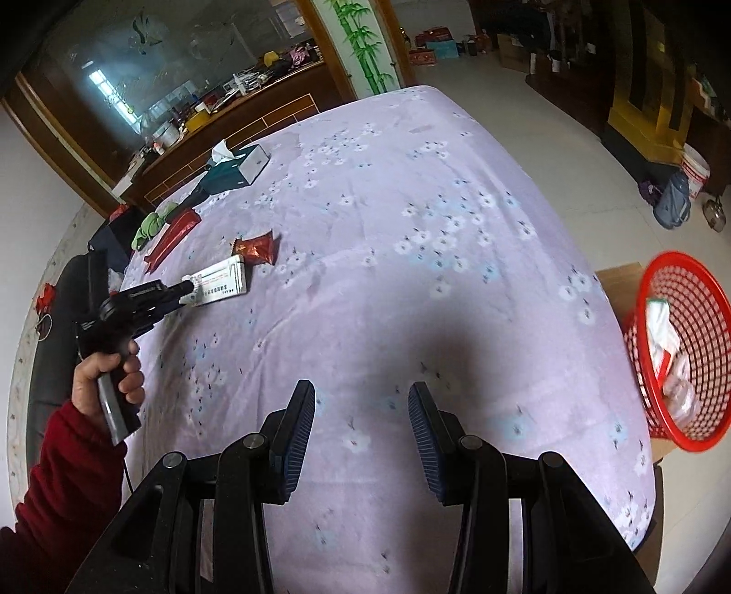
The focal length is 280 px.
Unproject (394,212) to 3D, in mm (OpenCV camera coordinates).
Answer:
(41, -124, 323)

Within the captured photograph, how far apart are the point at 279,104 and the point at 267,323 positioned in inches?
37.90

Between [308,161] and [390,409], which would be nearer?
[390,409]

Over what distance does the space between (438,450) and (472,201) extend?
0.298 m

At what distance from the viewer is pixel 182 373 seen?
0.326 meters

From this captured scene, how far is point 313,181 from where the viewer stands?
416 millimetres

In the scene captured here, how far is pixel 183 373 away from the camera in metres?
0.325

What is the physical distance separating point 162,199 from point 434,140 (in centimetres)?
135.0

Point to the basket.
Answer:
[681,352]

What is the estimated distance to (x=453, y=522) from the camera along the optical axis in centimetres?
16.1

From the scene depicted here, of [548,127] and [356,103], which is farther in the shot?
[548,127]

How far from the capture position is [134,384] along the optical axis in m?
0.225

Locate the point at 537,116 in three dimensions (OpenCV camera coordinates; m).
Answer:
(1.378, -1.543, 1.439)

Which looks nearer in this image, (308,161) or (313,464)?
(313,464)

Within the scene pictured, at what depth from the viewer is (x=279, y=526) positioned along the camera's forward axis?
199mm

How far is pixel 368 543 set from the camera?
172 millimetres

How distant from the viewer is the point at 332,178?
403mm

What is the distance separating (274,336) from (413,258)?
0.171 metres
